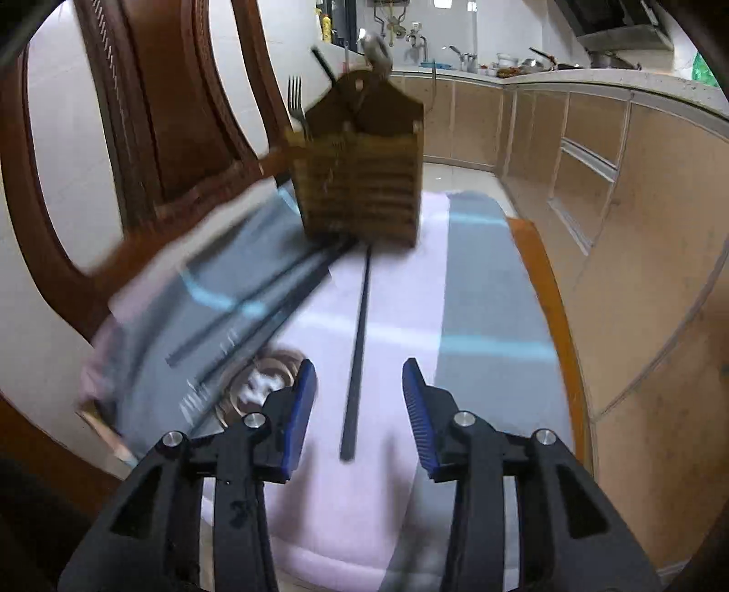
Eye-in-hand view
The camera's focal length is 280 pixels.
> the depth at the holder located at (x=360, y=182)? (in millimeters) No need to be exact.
275mm
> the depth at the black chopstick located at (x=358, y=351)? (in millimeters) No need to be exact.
203mm
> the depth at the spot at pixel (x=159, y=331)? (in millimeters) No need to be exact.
220mm
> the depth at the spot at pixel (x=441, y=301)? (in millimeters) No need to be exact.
237mm
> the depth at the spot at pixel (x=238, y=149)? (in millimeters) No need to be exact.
302mm
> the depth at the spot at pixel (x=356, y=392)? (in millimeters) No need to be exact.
175mm
